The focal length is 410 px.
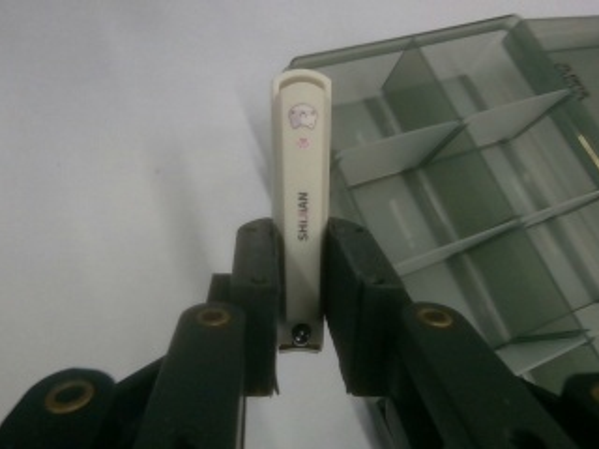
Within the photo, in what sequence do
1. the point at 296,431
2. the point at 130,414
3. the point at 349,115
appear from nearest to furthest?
1. the point at 130,414
2. the point at 296,431
3. the point at 349,115

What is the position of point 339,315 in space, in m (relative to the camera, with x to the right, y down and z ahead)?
(0.008, 0.018, 0.082)

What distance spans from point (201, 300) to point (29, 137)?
11.0cm

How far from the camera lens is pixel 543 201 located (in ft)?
0.745

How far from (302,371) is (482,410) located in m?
0.128

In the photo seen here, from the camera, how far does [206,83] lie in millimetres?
207

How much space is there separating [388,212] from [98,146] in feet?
0.466

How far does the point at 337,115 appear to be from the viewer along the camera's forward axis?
0.715 feet

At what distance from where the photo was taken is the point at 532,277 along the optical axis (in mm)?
174

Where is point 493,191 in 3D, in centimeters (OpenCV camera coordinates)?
(8.0, -1.4, 17.8)

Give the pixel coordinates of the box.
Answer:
[500, 188]

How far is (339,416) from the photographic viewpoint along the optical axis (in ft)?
0.550

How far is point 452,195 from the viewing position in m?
0.203

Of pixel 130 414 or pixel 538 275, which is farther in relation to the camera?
pixel 538 275

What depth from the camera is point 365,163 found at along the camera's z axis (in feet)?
0.595

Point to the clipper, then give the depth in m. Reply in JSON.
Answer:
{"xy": [302, 169], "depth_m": 0.086}

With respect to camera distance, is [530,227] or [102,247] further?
[530,227]

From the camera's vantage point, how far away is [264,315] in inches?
2.85

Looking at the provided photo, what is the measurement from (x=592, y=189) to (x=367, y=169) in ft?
0.378
